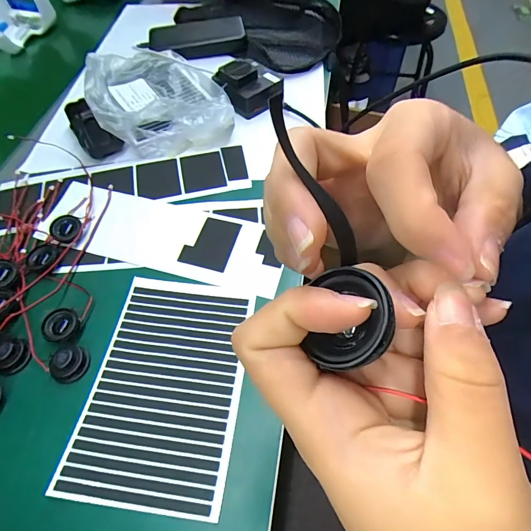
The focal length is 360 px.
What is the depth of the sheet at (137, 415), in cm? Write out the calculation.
Endpoints: (172, 282), (132, 510)
Actual size ≈ 19.1 cm
Size in pixels = √((172 - 132)² + (510 - 282)²) = 231 px
Depth = focal length · actual size / size in pixels = 360 · 19.1 / 231 = 29.8 cm
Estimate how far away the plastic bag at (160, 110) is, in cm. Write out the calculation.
Endpoints: (86, 103), (231, 104)
Actual size ≈ 19.4 cm
Size in pixels = √((231 - 86)² + (104 - 103)²) = 145 px
Depth = focal length · actual size / size in pixels = 360 · 19.4 / 145 = 48.2 cm
